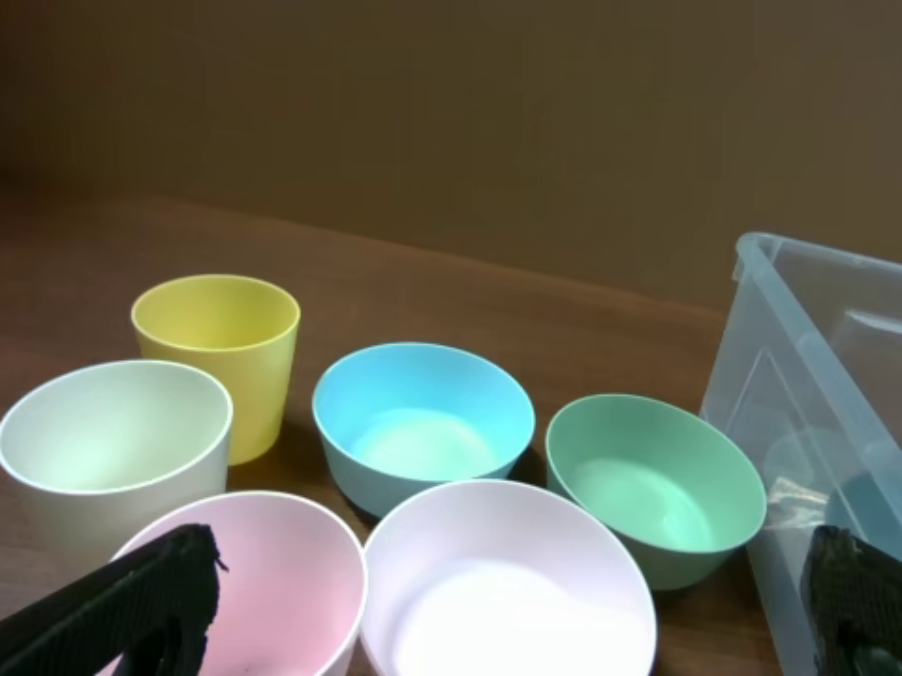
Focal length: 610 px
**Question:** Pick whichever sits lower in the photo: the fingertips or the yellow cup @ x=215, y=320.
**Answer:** The fingertips.

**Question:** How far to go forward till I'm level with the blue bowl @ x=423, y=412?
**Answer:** 258 millimetres.

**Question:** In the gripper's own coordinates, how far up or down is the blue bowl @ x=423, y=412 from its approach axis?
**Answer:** 140 millimetres down.

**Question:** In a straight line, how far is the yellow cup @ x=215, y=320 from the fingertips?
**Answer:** 293 millimetres.

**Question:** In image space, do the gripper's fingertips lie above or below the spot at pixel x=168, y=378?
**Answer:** Below.

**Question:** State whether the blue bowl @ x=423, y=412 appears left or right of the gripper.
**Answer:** Left.

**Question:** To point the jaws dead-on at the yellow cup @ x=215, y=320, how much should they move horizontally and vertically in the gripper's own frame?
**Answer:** 165 millimetres left, 66 millimetres down.

